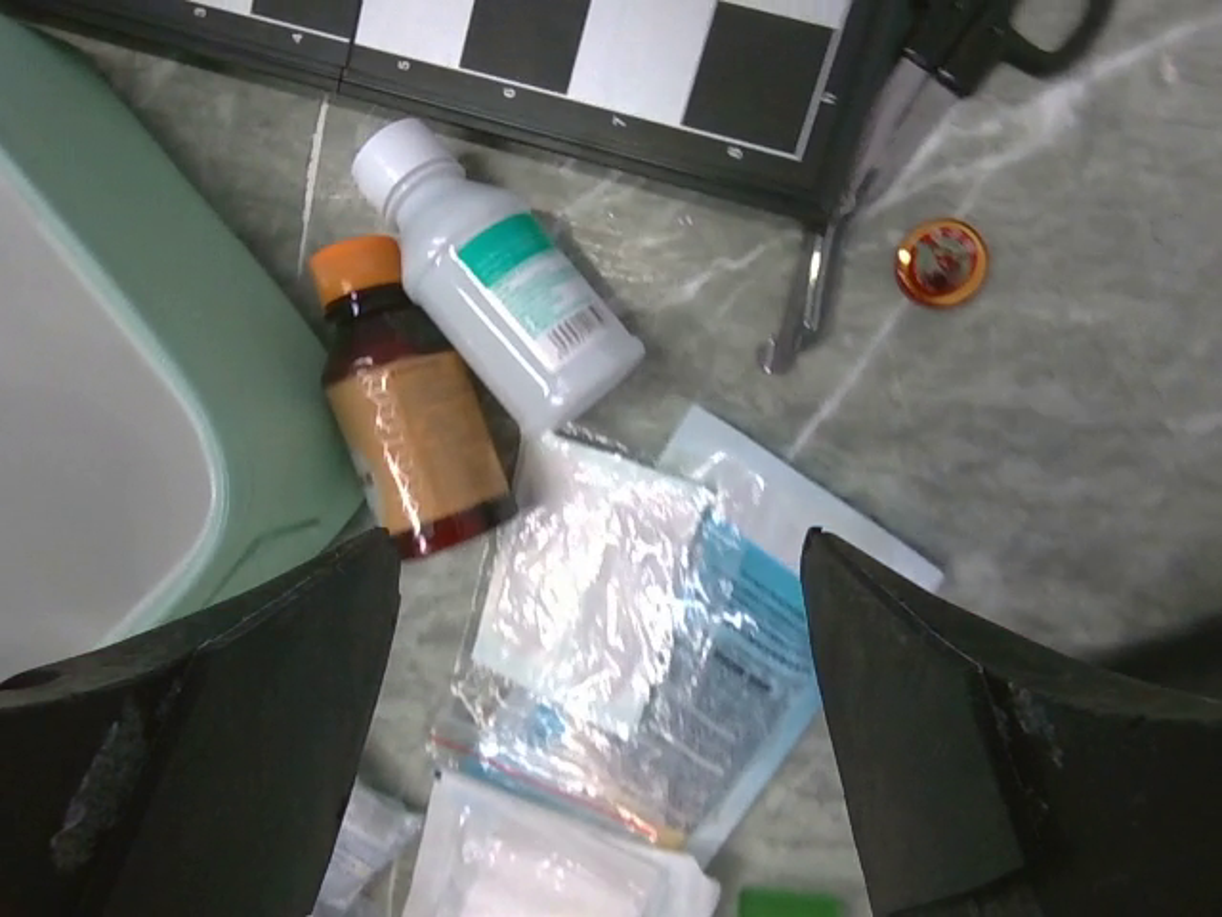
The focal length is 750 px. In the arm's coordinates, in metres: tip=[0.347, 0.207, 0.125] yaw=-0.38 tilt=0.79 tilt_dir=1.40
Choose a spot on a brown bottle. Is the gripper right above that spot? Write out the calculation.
Brown bottle: at (396, 383)
Spot straight below the gripper: (673, 480)
Offset right in the image ≈ -0.078 m
Offset up in the image ≈ 0.031 m
Image right, in the arm's axes = (cos(yaw), sin(yaw)) = (cos(-0.38), sin(-0.38)) = (0.929, -0.371)
Image up, in the arm's axes = (-sin(yaw), cos(yaw)) = (0.371, 0.929)
Move = offset right · image right + offset up · image up = -0.078 · (0.929, -0.371) + 0.031 · (0.371, 0.929) = (-0.061, 0.058) m
Goal = tip + move = (0.347, 0.207) + (-0.061, 0.058) = (0.286, 0.265) m
Distance to move = √((-0.061)² + 0.058²) = 0.084 m
Lined up (within 0.02 m)? 0.084 ≥ 0.02, so no
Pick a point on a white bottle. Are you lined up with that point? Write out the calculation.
White bottle: at (485, 272)
Spot straight below the gripper: (673, 480)
Offset right in the image ≈ -0.048 m
Offset up in the image ≈ 0.063 m
Image right, in the arm's axes = (cos(yaw), sin(yaw)) = (cos(-0.38), sin(-0.38)) = (0.929, -0.371)
Image up, in the arm's axes = (-sin(yaw), cos(yaw)) = (0.371, 0.929)
Move = offset right · image right + offset up · image up = -0.048 · (0.929, -0.371) + 0.063 · (0.371, 0.929) = (-0.021, 0.076) m
Goal = tip + move = (0.347, 0.207) + (-0.021, 0.076) = (0.326, 0.283) m
Distance to move = √((-0.021)² + 0.076²) = 0.079 m
Lined up (within 0.02 m)? 0.079 ≥ 0.02, so no
